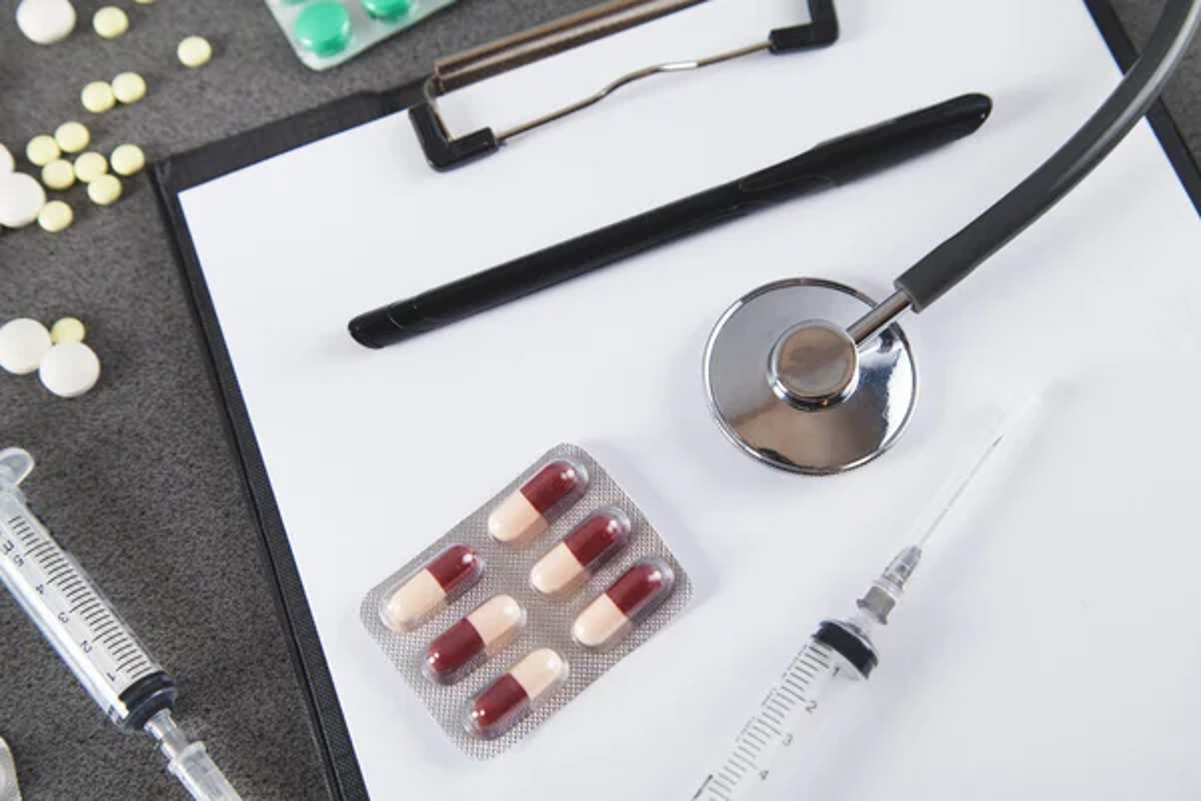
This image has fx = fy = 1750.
distance from camera to the stethoscope chest piece, in mm? Roughly is fine. 352 mm
Distance, the red and white capsule located at (581, 553) to the silver blister foil located at (537, 605), in mm? Roughly is fine. 14 mm
what is distance of the red and white capsule located at (581, 553) to the camera
In mm, please. Roughly is fine. 355 mm
Could you estimate how far the blister pack of capsules located at (527, 601) is from the camera, in mm? Roughly is fine. 356 mm
Work out how far the silver blister foil located at (537, 605) is from the camera's viewpoint. In mm, please. Roughly is fine. 356 mm
